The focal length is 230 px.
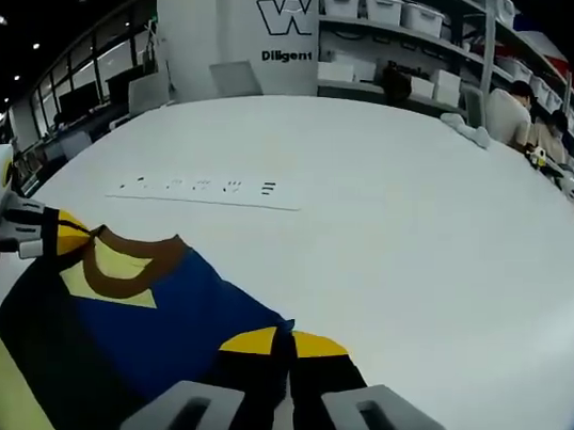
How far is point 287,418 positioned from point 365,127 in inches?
19.39

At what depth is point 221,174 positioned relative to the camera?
282 millimetres

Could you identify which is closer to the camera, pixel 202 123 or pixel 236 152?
pixel 236 152

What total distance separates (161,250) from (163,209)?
0.239ft

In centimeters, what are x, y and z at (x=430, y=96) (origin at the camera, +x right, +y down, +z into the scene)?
(124.1, -103.8, 145.8)

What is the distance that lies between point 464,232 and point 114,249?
37.2 cm

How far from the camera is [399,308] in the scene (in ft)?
0.448

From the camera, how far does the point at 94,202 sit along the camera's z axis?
25.1cm

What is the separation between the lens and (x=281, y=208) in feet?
0.736

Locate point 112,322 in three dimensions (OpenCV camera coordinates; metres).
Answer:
(-0.127, 0.077, 0.114)

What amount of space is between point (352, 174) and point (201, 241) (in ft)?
0.650

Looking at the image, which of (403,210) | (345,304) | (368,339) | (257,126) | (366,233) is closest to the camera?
(368,339)

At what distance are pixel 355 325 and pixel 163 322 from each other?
0.421 ft

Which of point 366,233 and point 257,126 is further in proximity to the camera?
point 257,126

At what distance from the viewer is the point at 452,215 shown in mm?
217

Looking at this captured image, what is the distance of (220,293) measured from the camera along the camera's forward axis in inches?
5.53

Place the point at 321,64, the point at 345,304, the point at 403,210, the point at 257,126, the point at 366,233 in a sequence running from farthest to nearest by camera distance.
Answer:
the point at 321,64, the point at 257,126, the point at 403,210, the point at 366,233, the point at 345,304

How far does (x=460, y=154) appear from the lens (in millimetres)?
378

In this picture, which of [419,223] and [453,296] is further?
[419,223]

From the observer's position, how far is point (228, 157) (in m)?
0.321

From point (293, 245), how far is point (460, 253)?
16.7 centimetres

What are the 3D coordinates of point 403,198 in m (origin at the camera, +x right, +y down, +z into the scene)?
(0.136, -0.020, 0.238)

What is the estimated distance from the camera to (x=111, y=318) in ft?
0.381
